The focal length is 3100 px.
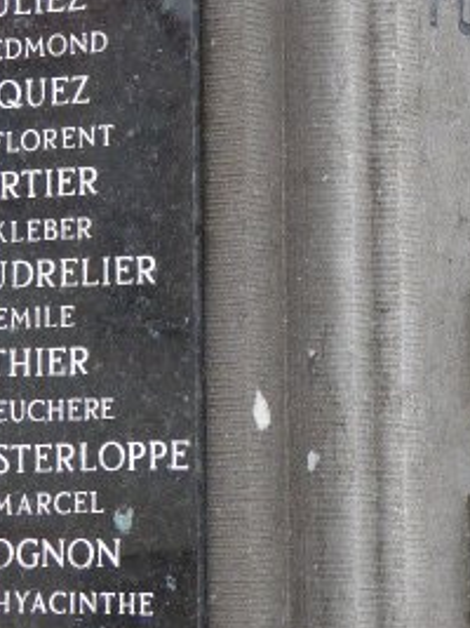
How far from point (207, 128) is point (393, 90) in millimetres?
292

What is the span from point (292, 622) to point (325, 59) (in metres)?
0.84

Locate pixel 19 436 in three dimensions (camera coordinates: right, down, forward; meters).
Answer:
(-0.32, 0.18, 4.66)

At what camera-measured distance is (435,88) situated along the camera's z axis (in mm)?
4822

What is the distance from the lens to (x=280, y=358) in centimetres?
463

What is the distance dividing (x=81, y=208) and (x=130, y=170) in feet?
0.32

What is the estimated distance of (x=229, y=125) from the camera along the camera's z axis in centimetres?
460

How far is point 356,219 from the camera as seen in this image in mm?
4637

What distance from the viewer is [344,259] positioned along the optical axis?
4616 mm

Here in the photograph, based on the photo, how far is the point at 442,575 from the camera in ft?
15.5

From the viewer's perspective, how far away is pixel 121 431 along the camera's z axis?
4593mm

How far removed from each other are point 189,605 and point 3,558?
0.31m

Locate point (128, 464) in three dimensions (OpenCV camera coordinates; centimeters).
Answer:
(-16, 22, 458)

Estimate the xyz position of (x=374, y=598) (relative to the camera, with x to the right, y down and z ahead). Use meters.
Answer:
(0.21, 0.42, 4.61)

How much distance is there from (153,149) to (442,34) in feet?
1.77

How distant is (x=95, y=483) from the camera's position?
15.1 ft

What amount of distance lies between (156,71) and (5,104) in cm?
26

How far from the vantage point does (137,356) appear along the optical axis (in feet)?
15.1
